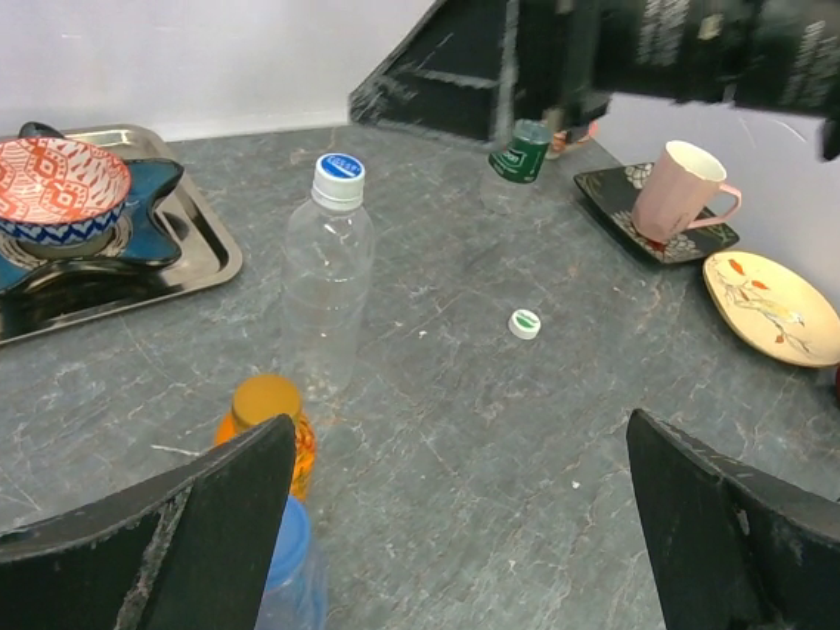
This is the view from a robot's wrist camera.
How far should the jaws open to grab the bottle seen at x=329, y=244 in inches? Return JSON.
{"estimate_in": 2.3}
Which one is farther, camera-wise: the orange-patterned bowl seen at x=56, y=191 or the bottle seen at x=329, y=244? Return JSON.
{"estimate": "orange-patterned bowl"}
